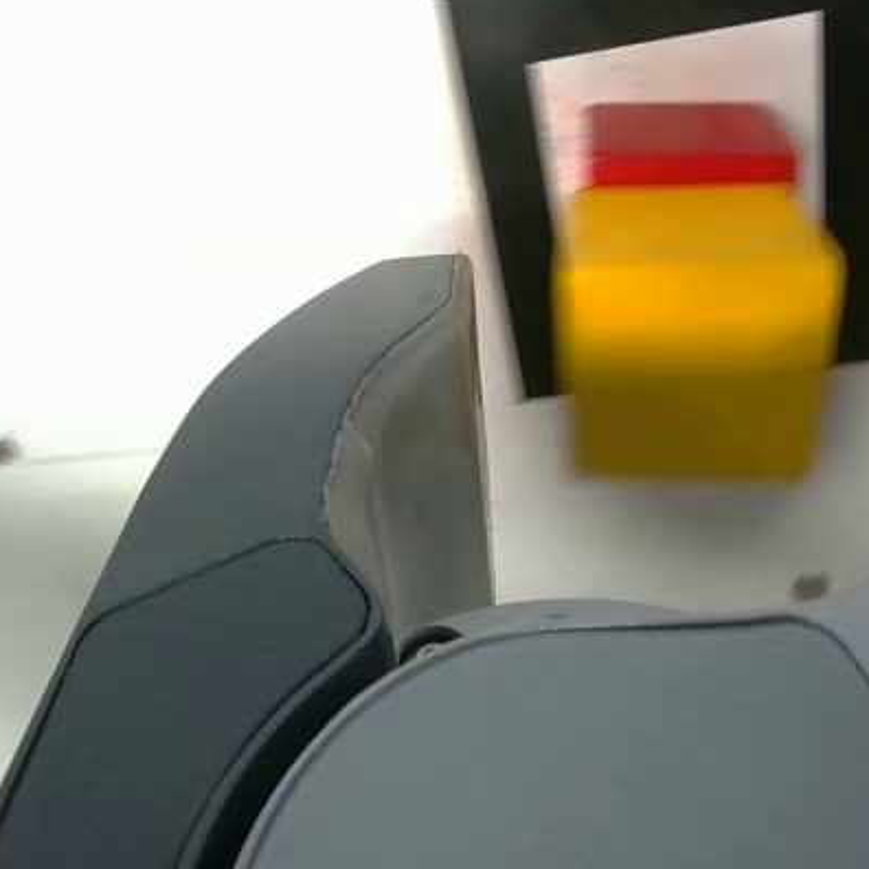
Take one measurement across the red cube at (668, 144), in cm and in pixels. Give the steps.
Real size ~ 4.0 cm
Opposite edges: (588, 146), (792, 142)
Size in pixels = sqrt((792 - 588)**2 + (146 - 142)**2) = 204 px
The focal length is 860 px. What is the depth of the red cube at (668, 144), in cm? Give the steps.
Depth = focal length * real size / size in pixels = 860 * 4.0 / 204 = 16.9 cm
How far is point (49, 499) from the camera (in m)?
0.274
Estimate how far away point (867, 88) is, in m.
0.187
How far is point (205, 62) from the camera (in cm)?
20.1
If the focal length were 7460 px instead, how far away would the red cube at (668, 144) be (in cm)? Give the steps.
Depth = focal length * real size / size in pixels = 7460 * 4.0 / 204 = 146.3 cm
